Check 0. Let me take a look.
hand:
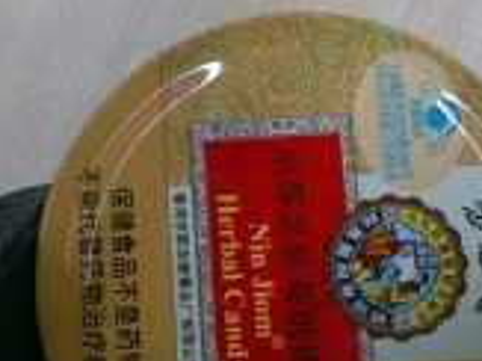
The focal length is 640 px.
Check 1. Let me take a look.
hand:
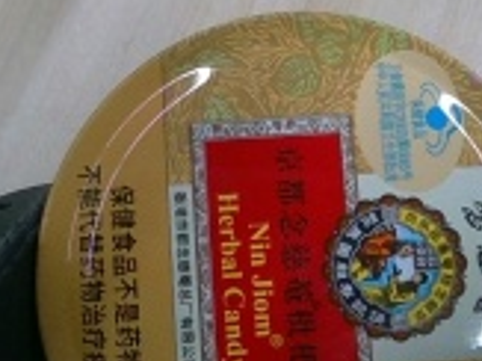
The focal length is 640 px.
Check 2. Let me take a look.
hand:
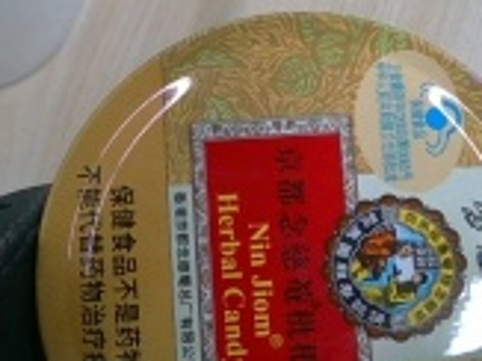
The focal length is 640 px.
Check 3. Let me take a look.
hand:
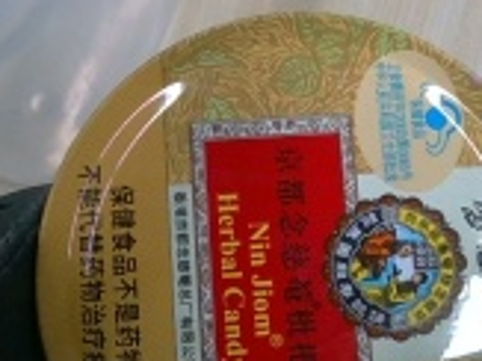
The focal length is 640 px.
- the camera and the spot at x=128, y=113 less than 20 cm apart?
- yes
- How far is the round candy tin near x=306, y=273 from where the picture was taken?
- The depth is 7.8 cm.
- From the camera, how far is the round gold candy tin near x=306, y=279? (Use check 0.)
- About 7.1 cm.
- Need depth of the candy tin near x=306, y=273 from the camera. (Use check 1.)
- Roughly 7.4 cm.
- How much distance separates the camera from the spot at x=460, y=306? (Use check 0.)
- I'd say 7.1 cm.
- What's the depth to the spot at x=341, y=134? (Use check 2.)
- Looks like 7.7 cm.
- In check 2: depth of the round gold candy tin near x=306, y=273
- About 7.6 cm from the camera.
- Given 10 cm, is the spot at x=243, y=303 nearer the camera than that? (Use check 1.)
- yes
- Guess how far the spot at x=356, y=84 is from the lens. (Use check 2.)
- Close to 7.8 cm.
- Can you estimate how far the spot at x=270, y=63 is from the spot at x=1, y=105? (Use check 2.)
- It comes to 12.9 cm.
